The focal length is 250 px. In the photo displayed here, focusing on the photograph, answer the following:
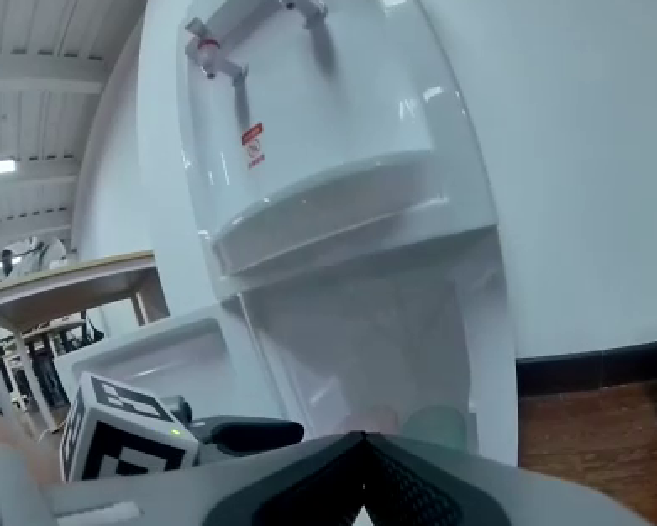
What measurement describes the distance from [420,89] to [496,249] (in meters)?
0.125

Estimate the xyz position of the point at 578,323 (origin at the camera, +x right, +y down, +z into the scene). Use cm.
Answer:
(52.5, 10.6, 37.0)

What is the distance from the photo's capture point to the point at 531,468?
25.7cm

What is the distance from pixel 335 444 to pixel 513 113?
0.648 meters

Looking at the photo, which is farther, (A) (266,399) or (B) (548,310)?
(B) (548,310)

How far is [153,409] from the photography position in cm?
13.9

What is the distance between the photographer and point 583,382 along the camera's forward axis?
35.3 centimetres

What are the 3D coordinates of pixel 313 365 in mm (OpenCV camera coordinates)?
(-25, 148, 352)

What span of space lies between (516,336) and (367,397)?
14.22 inches

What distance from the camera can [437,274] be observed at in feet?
0.641

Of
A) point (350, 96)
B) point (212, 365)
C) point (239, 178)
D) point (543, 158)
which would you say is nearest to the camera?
point (350, 96)

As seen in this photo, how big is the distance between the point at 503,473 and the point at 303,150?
0.266 metres

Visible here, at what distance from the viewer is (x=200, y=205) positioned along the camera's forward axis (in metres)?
0.300

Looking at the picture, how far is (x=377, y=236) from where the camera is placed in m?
0.173

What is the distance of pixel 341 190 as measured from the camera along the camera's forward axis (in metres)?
0.164

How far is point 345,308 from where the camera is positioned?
0.416 m

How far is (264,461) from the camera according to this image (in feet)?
0.221

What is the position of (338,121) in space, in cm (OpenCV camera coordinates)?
(0.6, -12.4, 21.6)

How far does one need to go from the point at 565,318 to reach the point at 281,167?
1.949ft

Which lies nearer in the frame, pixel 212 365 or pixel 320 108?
pixel 320 108

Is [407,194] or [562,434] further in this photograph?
[562,434]

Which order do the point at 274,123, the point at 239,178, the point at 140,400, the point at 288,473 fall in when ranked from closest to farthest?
the point at 288,473 → the point at 140,400 → the point at 274,123 → the point at 239,178

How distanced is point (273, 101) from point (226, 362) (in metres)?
0.327
